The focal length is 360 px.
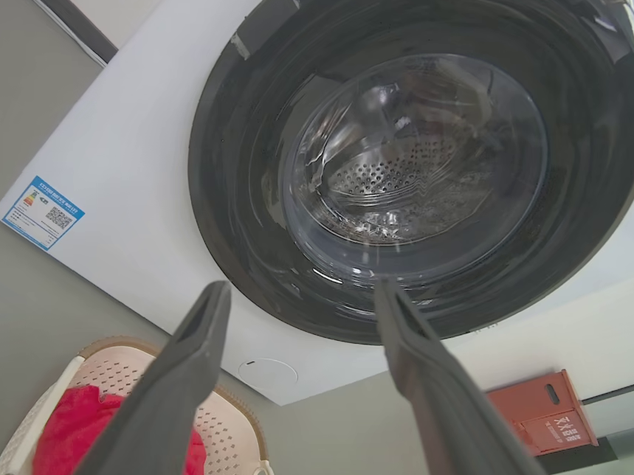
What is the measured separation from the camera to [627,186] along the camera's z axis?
386 mm

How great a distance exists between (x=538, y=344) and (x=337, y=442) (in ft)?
2.965

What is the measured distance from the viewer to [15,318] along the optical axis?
448 mm

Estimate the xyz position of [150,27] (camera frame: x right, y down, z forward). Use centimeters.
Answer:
(-15.0, -18.9, 31.6)

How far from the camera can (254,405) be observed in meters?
0.704

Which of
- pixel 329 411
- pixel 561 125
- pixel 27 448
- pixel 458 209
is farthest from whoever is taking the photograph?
pixel 329 411

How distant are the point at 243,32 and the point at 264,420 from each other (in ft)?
2.245

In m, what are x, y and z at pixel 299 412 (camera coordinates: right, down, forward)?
(-0.041, 0.402, 0.819)

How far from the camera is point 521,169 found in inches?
16.67

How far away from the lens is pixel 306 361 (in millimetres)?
630

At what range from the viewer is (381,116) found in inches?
15.80

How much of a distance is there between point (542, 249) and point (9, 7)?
3.385 feet

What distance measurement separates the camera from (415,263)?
20.71 inches

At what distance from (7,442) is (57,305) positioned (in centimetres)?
17.9

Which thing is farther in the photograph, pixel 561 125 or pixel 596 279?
pixel 596 279

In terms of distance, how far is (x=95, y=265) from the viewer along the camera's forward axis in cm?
50.1

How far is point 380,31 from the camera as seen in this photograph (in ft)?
1.030

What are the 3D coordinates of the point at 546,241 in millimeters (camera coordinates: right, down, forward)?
(280, 5, 444)

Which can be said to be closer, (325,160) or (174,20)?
(174,20)

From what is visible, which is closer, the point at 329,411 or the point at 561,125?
the point at 561,125

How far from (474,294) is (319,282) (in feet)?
0.705

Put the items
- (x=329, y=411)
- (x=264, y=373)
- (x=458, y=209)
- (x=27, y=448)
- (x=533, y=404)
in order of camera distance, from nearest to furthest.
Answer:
1. (x=27, y=448)
2. (x=458, y=209)
3. (x=264, y=373)
4. (x=329, y=411)
5. (x=533, y=404)

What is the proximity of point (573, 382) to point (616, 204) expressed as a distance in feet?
4.884
